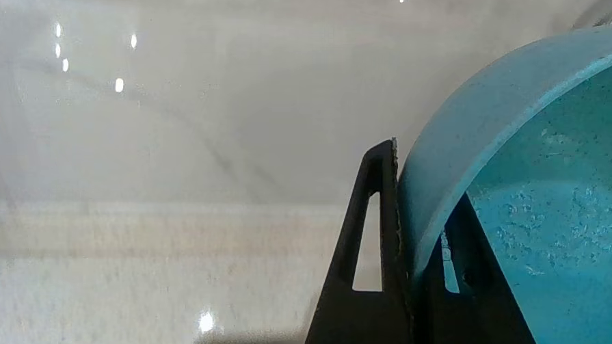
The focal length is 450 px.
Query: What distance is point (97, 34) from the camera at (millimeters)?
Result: Approximately 387mm
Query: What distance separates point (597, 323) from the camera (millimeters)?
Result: Approximately 139mm
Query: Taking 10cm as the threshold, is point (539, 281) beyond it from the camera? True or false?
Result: True
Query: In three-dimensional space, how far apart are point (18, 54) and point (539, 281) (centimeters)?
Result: Approximately 42.1cm
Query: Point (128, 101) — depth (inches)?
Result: Approximately 16.5in
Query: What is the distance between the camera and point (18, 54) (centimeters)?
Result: Approximately 39.2cm
